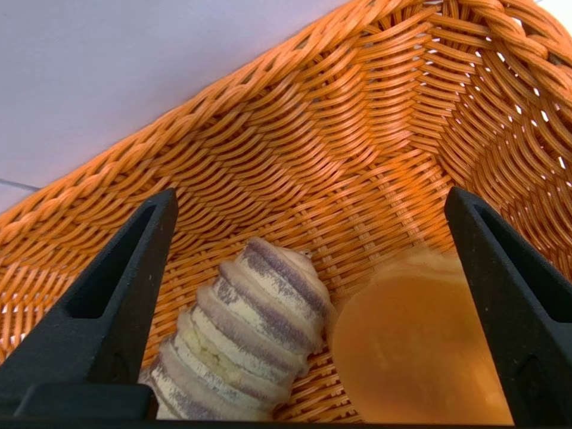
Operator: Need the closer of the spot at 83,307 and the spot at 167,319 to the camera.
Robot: the spot at 83,307
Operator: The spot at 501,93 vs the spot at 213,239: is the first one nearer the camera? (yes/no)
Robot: yes
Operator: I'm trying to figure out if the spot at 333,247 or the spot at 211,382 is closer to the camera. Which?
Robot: the spot at 211,382
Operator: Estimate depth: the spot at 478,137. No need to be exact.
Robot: 185 mm
